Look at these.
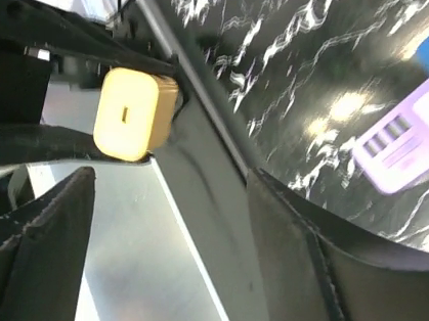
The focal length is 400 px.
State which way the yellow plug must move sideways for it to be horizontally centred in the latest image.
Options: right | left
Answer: right
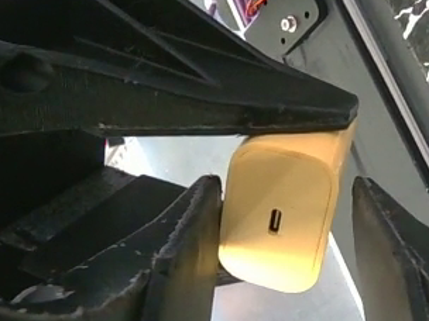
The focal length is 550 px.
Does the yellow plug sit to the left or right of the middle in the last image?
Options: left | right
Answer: right
